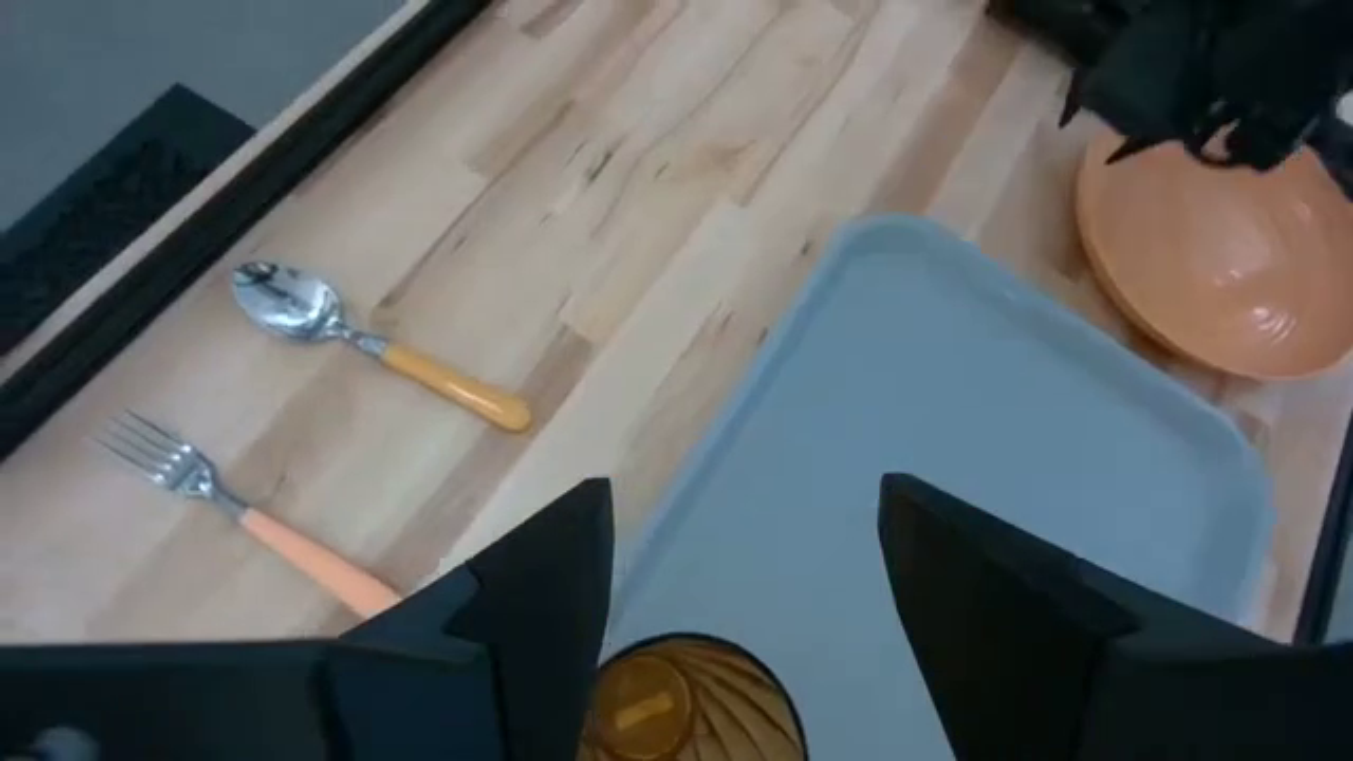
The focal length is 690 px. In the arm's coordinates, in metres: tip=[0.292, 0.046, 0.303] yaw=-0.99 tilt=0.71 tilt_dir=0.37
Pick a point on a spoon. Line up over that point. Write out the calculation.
Spoon: at (381, 347)
Spot straight below the gripper: (607, 599)
Gap right in the picture: about -0.144 m
Gap up in the picture: about 0.146 m
Picture right, in the arm's axes = (cos(yaw), sin(yaw)) = (cos(-0.99), sin(-0.99)) = (0.549, -0.836)
Picture up, in the arm's axes = (-sin(yaw), cos(yaw)) = (0.836, 0.549)
Move = gap right * picture right + gap up * picture up = -0.144 * (0.549, -0.836) + 0.146 * (0.836, 0.549) = (0.043, 0.201) m
Goal = tip + move = (0.292, 0.046) + (0.043, 0.201) = (0.335, 0.247) m
Length of the move = sqrt(0.043^2 + 0.201^2) = 0.206 m
Lined up to begin with (within 0.02 m)? 0.206 >= 0.02, so no
